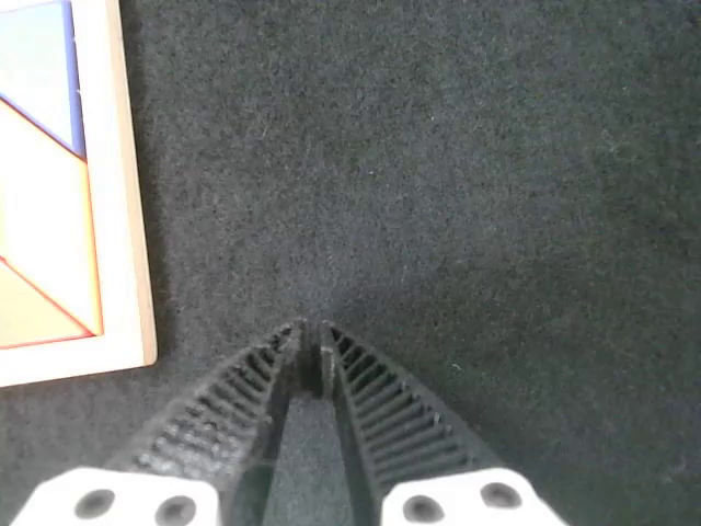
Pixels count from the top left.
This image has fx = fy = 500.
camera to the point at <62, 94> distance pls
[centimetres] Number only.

15

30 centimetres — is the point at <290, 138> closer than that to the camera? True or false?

true

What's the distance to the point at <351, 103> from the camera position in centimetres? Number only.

14

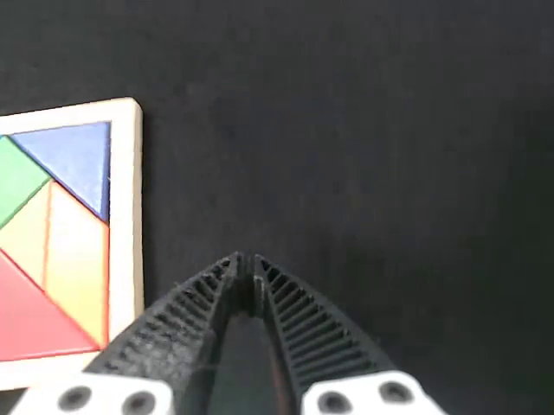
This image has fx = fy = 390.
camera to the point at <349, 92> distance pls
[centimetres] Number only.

18

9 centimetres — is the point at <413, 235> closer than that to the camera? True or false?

false

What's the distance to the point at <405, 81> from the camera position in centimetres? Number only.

18

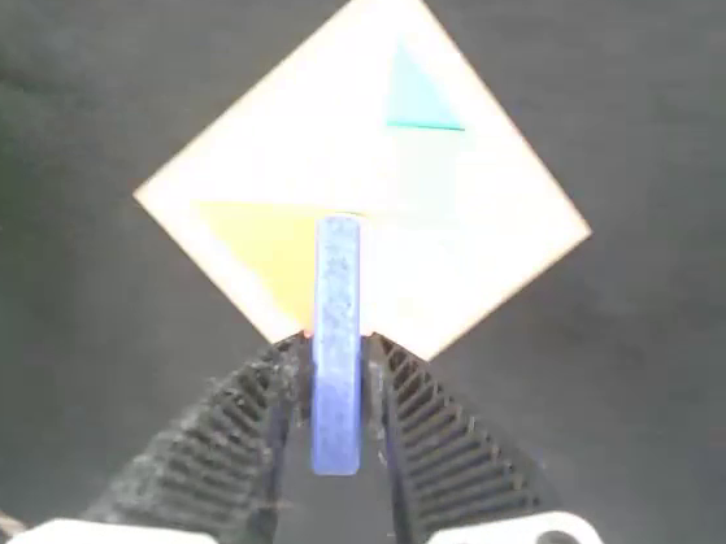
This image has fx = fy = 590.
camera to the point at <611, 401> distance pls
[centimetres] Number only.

27

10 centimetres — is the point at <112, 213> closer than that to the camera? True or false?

false

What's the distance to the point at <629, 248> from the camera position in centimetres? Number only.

25

